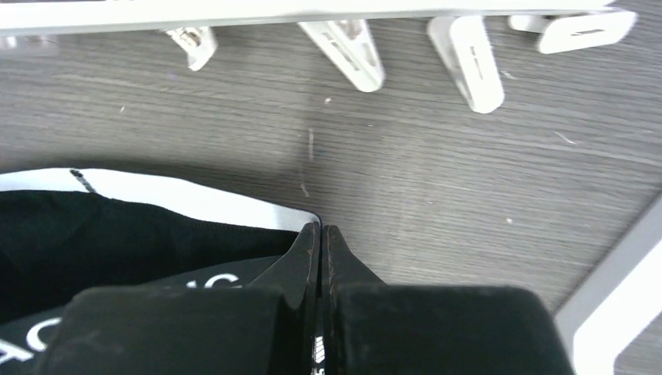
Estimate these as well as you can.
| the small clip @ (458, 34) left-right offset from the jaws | right by 6.1 cm |
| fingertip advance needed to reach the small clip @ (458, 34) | 6.6 cm |
